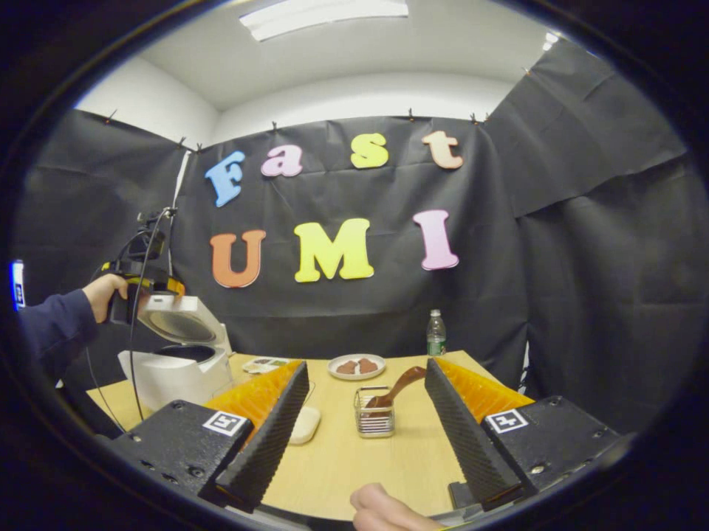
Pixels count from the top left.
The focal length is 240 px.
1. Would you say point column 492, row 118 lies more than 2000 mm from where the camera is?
no
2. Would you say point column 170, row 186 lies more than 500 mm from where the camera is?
yes
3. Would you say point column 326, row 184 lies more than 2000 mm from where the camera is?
no
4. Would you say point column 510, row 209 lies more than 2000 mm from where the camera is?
no
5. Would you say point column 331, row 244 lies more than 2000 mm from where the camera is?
no
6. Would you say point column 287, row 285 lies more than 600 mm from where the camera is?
yes
